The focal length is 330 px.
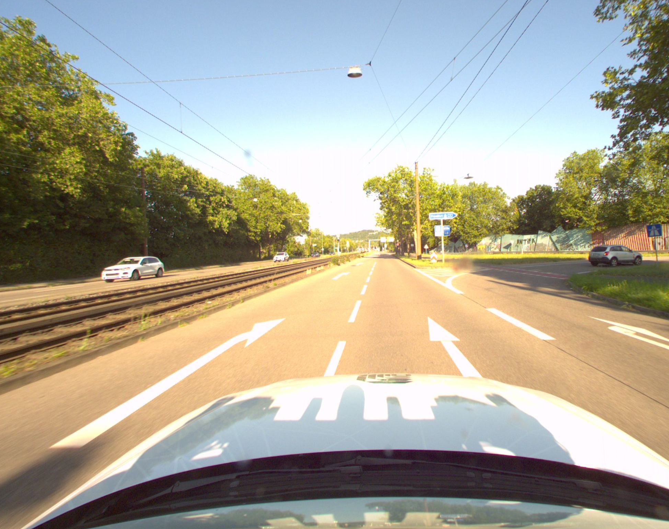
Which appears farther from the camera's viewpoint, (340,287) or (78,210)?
(78,210)

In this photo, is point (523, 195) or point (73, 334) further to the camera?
point (523, 195)

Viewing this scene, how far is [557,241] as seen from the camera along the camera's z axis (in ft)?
191

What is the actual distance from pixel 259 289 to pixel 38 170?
70.9 feet

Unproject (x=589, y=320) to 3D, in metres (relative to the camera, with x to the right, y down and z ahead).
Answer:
(5.48, 1.20, 6.51)

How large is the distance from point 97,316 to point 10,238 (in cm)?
2619

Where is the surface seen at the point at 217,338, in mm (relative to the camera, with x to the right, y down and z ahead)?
(-2057, 1301, 6467)

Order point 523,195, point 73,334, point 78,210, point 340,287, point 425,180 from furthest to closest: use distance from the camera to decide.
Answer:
point 523,195 → point 425,180 → point 78,210 → point 340,287 → point 73,334

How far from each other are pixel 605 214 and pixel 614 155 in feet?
185

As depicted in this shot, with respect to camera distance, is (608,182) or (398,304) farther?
(608,182)

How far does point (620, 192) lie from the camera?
50.8m

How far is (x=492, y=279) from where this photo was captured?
1660 centimetres

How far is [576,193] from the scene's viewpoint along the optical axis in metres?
50.5

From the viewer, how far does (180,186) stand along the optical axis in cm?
4757

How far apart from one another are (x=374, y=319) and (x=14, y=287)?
2762 cm

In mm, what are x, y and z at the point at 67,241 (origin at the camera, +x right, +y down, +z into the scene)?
(-21948, -2012, 31227)

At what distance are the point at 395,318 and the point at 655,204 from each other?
58752 millimetres

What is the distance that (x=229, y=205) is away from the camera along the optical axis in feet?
194

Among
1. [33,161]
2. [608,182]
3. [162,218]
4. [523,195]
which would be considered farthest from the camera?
[523,195]

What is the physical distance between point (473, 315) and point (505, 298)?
3089 mm

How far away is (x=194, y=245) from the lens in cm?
5092

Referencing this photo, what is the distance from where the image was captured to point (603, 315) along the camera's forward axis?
22.8 ft

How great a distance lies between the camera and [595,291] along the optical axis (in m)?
10.0
